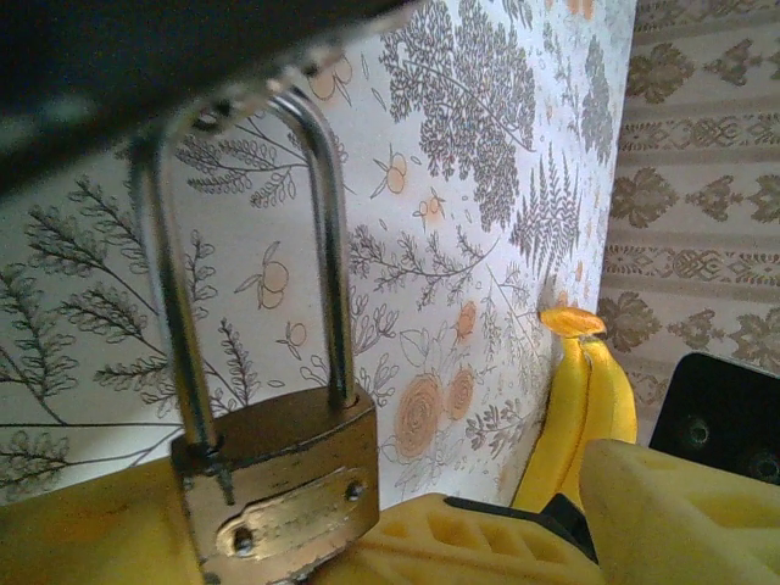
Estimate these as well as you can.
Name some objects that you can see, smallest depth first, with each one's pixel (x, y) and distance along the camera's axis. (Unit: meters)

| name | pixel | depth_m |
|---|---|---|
| yellow banana | [545, 473] | 0.341 |
| yellow banana | [611, 413] | 0.345 |

